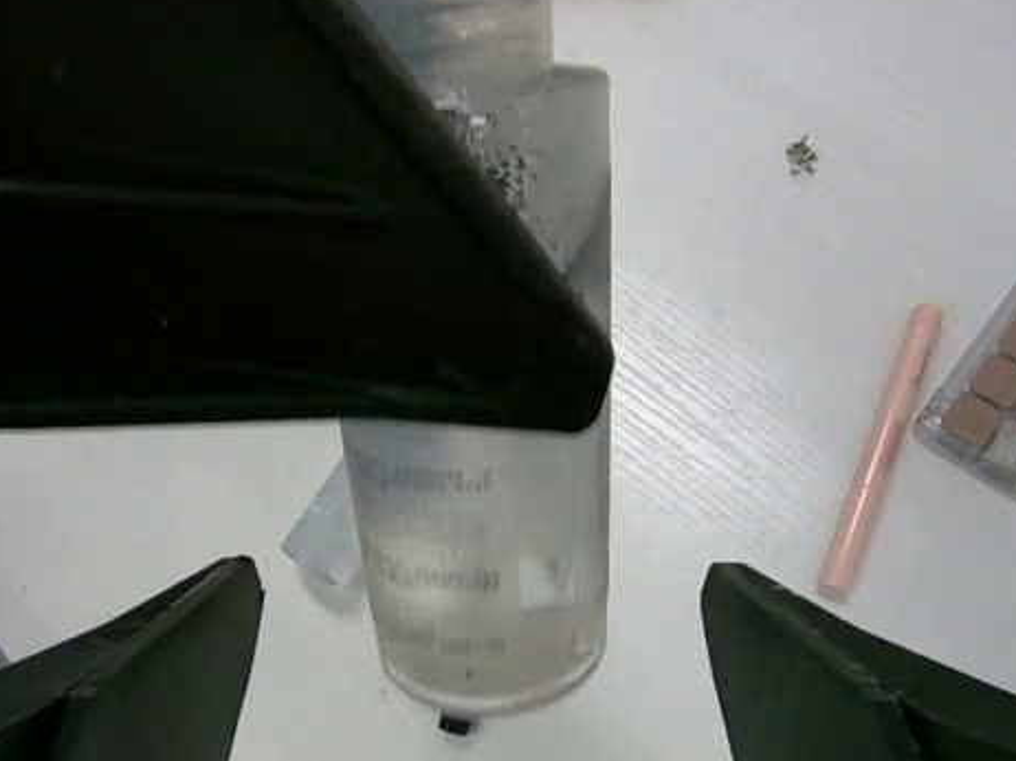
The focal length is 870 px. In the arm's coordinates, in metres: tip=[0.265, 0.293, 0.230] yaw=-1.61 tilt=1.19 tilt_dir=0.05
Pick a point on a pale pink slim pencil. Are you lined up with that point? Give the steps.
Pale pink slim pencil: at (920, 335)
Where the gripper would land if lowered straight down: (476, 579)
Error right in the picture ~ 0.143 m
Error up in the picture ~ 0.139 m
Picture right, in the arm's axes = (cos(yaw), sin(yaw)) = (cos(-1.61), sin(-1.61)) = (-0.039, -0.999)
Picture up, in the arm's axes = (-sin(yaw), cos(yaw)) = (0.999, -0.039)
Move = error right * picture right + error up * picture up = 0.143 * (-0.039, -0.999) + 0.139 * (0.999, -0.039) = (0.133, -0.148) m
Target = tip + move = (0.265, 0.293) + (0.133, -0.148) = (0.398, 0.145) m
Length of the move = sqrt(0.133**2 + (-0.148)**2) = 0.199 m
Lined up (within 0.02 m)? 0.199 >= 0.02, so no
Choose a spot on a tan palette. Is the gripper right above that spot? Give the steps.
Tan palette: at (1003, 416)
Where the gripper would land if lowered straight down: (476, 579)
Error right in the picture ~ 0.168 m
Error up in the picture ~ 0.100 m
Picture right, in the arm's axes = (cos(yaw), sin(yaw)) = (cos(-1.61), sin(-1.61)) = (-0.039, -0.999)
Picture up, in the arm's axes = (-sin(yaw), cos(yaw)) = (0.999, -0.039)
Move = error right * picture right + error up * picture up = 0.168 * (-0.039, -0.999) + 0.100 * (0.999, -0.039) = (0.093, -0.172) m
Target = tip + move = (0.265, 0.293) + (0.093, -0.172) = (0.358, 0.121) m
Length of the move = sqrt(0.093**2 + (-0.172)**2) = 0.196 m
Lined up (within 0.02 m)? 0.196 >= 0.02, so no
